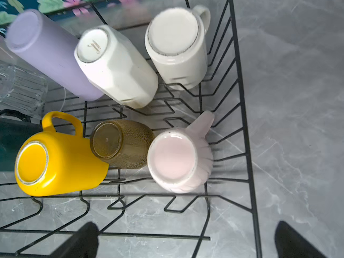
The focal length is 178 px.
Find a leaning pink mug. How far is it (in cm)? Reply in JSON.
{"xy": [177, 161], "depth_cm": 17.9}
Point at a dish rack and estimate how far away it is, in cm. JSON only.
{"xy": [252, 201], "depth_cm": 17.2}
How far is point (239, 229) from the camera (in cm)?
27.2
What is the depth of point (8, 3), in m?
0.40
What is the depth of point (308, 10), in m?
0.31
